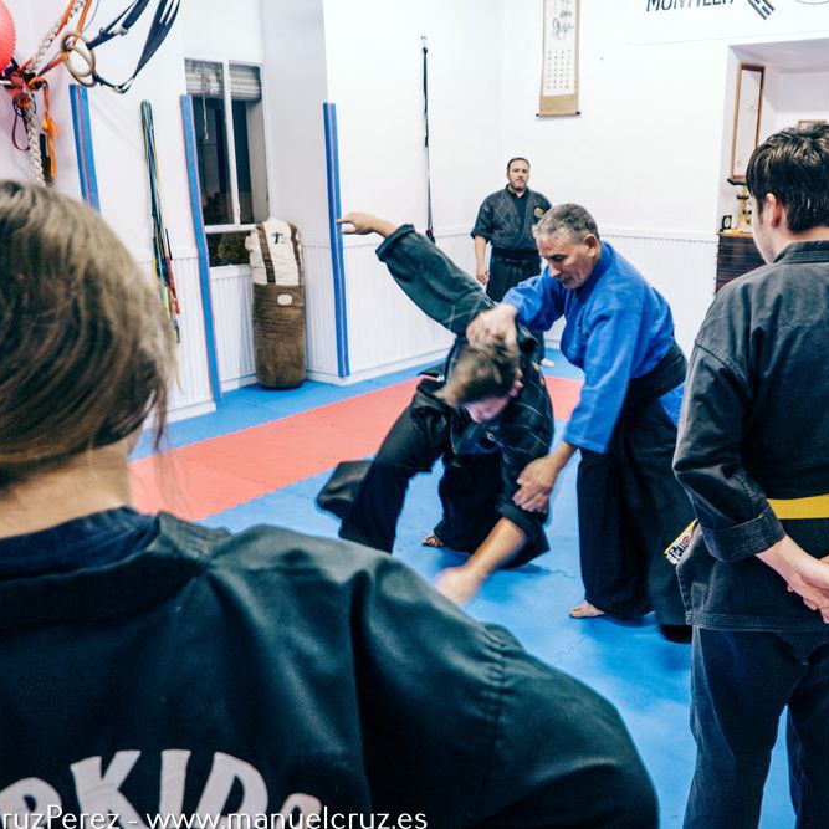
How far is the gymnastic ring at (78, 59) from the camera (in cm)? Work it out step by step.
Edges: (78, 33), (81, 85)
True size ≈ 29.7 cm
Size in the image = √((81 - 78)² + (85 - 33)²) = 52 px
Focal length ≈ 860 px
Depth = focal length × true size / size in the image = 860 × 29.7 / 52 = 491.2 cm
